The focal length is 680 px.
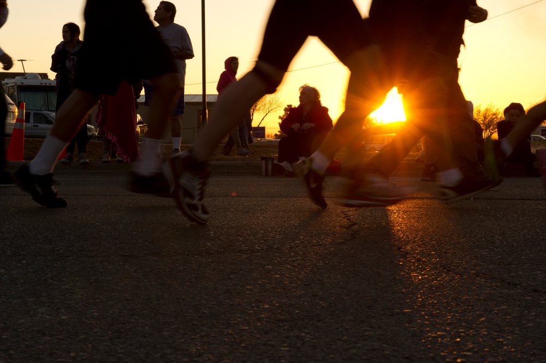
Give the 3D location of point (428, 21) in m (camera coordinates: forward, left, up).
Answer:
(3.70, -0.85, 0.88)

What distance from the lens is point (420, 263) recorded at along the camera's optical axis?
2385 millimetres

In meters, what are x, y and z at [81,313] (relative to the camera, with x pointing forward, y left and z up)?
(1.72, 0.49, -0.34)

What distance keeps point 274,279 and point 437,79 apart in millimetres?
2018

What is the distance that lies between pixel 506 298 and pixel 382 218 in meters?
1.79

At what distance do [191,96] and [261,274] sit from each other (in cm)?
7219

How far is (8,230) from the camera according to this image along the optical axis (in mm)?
3111

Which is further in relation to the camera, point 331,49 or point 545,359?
point 331,49

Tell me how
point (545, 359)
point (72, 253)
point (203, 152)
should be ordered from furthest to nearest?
point (203, 152) > point (72, 253) > point (545, 359)

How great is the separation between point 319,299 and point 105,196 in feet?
11.4

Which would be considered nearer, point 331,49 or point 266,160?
point 331,49

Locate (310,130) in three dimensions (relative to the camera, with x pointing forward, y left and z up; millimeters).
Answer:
(8469, -469, 636)

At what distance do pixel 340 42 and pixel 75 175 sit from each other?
6.24m

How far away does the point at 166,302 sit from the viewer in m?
1.83

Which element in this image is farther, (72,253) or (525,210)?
(525,210)

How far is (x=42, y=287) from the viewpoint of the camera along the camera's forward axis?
2.00 metres

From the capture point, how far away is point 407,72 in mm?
3689

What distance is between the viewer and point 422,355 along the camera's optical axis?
142cm

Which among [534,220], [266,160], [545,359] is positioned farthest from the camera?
[266,160]

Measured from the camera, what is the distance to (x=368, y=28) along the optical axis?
351 cm

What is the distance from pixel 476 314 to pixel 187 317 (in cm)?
74

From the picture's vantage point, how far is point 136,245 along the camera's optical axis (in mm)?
2725

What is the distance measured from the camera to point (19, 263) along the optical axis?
235 centimetres
